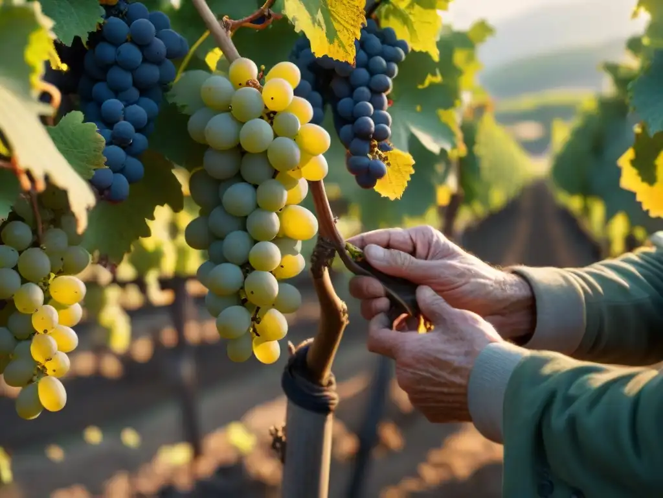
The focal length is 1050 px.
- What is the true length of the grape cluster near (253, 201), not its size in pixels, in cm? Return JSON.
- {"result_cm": 24.0}
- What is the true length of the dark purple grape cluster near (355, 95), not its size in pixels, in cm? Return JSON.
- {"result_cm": 16.1}
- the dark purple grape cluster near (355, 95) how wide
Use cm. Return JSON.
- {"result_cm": 9.1}
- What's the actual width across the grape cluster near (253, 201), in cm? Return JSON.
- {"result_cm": 10.4}
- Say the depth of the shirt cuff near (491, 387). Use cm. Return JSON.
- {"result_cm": 96.5}
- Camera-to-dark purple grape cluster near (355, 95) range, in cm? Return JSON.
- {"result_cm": 100.2}
